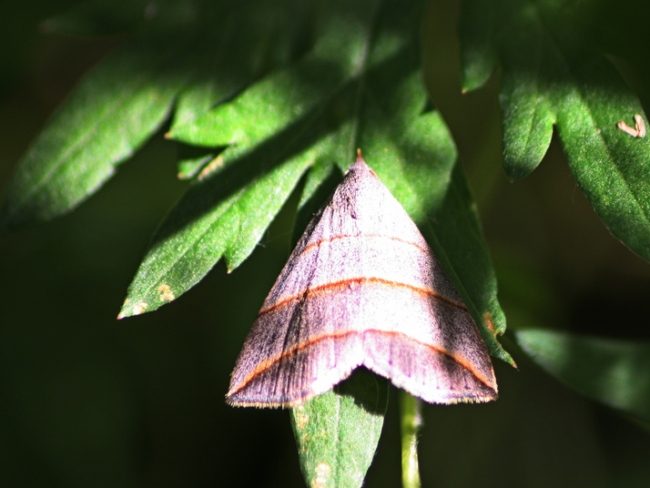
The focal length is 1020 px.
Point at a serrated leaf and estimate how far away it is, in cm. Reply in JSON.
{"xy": [209, 230], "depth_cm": 5.6}
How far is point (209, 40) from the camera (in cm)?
6.5
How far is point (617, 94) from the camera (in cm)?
5.4
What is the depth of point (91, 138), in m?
0.06
